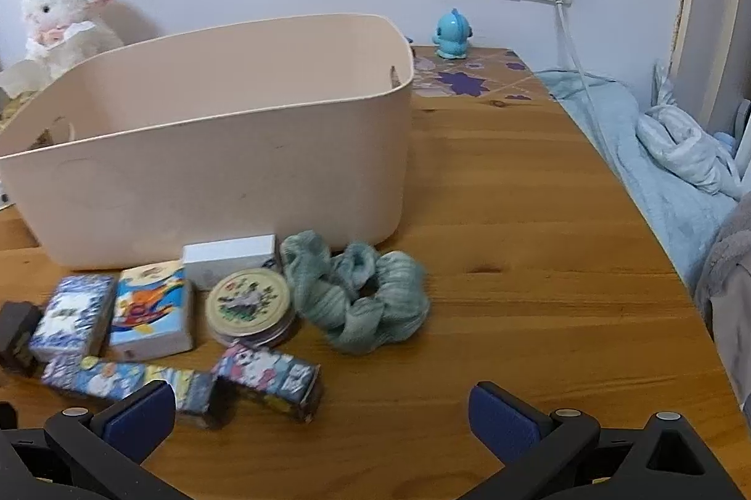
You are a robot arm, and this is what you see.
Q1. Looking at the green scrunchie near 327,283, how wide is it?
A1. The green scrunchie near 327,283 has a width of 7.9 centimeters.

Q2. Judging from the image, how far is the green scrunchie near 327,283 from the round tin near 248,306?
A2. From the green scrunchie near 327,283 to the round tin near 248,306 it is 5.0 centimeters.

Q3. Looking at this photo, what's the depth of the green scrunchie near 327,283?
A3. From the look of it, the green scrunchie near 327,283 is 24.4 centimeters from the camera.

